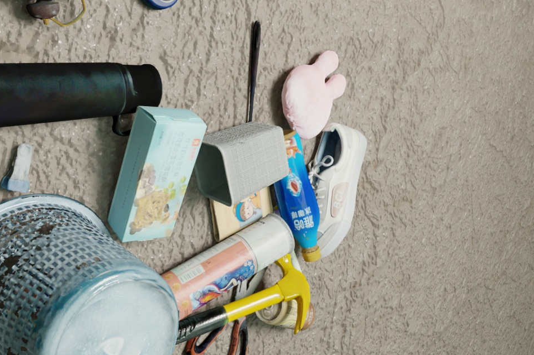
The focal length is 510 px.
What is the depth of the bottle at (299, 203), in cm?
83.1
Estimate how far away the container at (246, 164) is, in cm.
74.3
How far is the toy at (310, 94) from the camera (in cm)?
85.9
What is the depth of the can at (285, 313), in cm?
87.4
